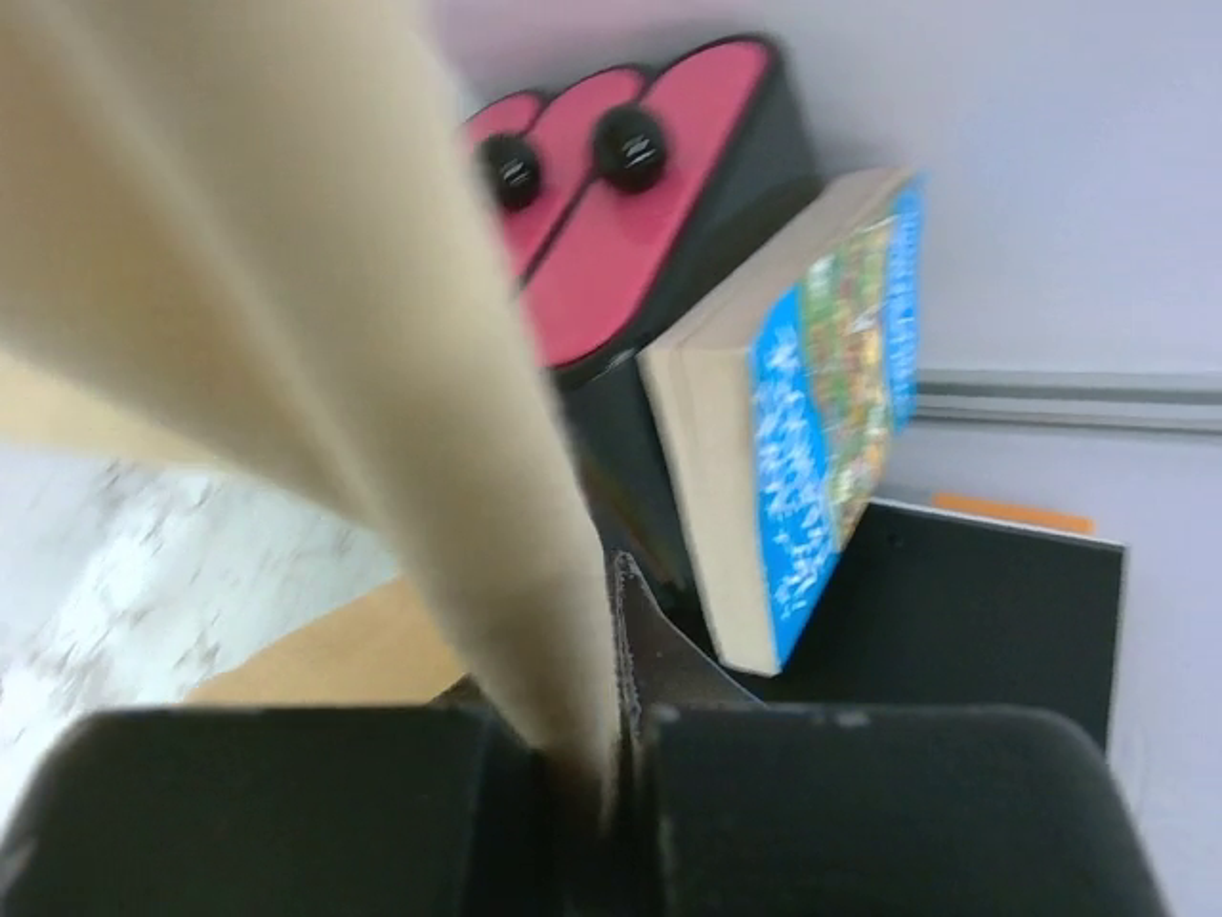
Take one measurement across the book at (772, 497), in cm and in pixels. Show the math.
Actual size: about 16.8 cm
Endpoints: (765, 673), (785, 227)
Apparent size = sqrt((785 - 765)^2 + (673 - 227)^2) = 446 px
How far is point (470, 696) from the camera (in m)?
0.08
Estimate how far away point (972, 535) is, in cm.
42.1
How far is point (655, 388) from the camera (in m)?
0.23
